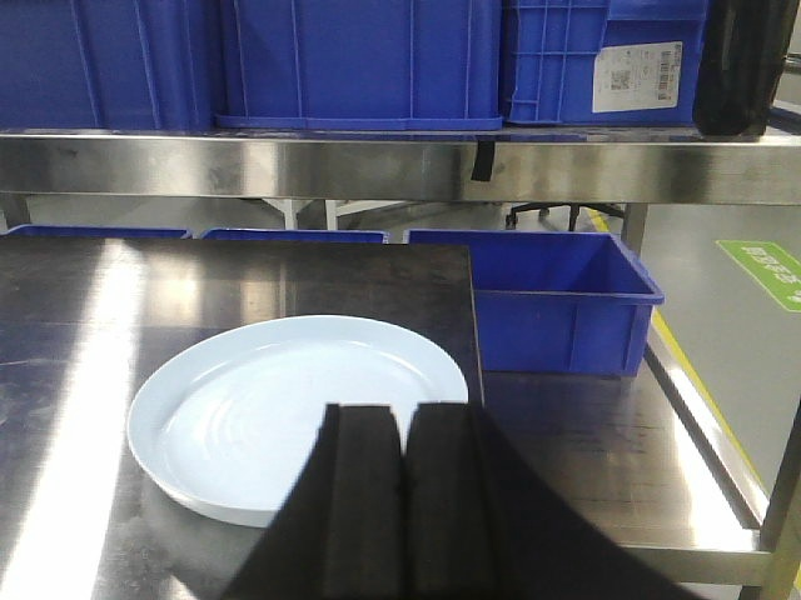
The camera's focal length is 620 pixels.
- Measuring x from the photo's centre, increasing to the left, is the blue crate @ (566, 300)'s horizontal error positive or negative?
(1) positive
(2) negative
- (2) negative
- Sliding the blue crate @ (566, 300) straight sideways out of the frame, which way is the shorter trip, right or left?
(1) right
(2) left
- (1) right
